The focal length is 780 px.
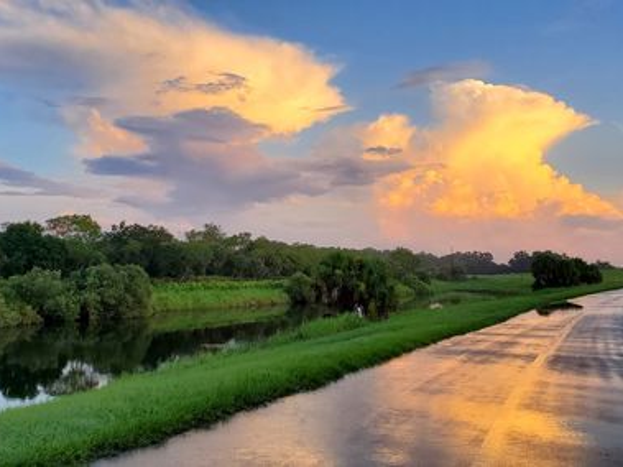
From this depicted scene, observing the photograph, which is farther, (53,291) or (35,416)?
(53,291)

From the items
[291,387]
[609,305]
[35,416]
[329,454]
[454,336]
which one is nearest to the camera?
[329,454]

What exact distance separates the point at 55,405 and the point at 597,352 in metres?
17.1

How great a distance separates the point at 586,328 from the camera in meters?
35.7

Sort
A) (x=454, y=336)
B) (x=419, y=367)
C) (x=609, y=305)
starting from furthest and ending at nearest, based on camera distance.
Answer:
(x=609, y=305)
(x=454, y=336)
(x=419, y=367)

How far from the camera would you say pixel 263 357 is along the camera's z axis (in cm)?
2436

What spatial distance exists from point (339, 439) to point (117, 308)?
64.9 metres

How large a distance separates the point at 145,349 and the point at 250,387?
102ft

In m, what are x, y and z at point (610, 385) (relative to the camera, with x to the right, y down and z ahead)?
(6.57, 3.34, 17.55)

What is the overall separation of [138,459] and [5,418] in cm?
440

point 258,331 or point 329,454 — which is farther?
point 258,331

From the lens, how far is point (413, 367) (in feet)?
68.1

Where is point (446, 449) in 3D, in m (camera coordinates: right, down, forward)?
(1.82, 2.92, 10.68)

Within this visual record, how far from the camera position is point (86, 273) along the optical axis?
74.8 m

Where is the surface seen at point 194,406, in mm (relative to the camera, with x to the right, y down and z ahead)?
(-1997, 2966, 13348)

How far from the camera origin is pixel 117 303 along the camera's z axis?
7316cm

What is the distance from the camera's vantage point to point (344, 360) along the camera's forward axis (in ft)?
67.8

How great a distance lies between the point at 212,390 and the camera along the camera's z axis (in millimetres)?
14971

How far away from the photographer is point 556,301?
65808mm

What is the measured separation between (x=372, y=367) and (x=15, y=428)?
11.0m

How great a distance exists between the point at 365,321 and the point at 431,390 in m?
31.4

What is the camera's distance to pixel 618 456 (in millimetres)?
10528
